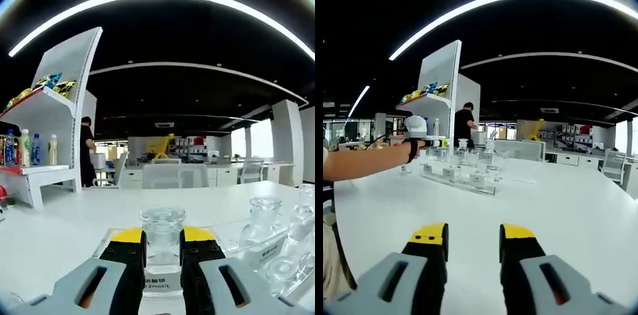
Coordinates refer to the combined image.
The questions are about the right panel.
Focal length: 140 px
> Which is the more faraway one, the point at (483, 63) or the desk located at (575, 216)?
The point at (483, 63).
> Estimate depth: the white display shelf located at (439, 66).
1329 millimetres.
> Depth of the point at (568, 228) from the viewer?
215 millimetres.
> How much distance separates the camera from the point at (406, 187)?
393 millimetres.
